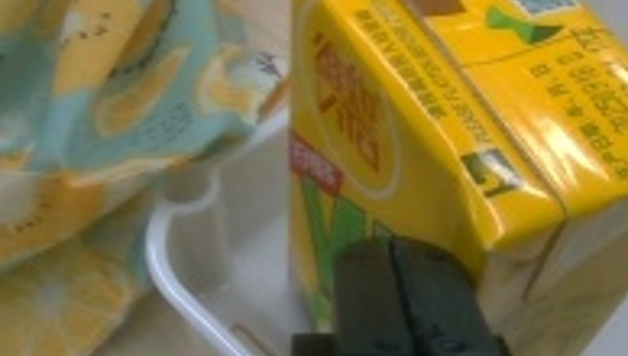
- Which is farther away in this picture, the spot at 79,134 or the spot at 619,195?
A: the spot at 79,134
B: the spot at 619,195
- A
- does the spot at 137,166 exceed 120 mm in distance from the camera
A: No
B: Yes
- B
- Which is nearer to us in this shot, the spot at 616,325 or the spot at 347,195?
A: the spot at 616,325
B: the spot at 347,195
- B
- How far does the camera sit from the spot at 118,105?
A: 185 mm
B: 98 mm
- A
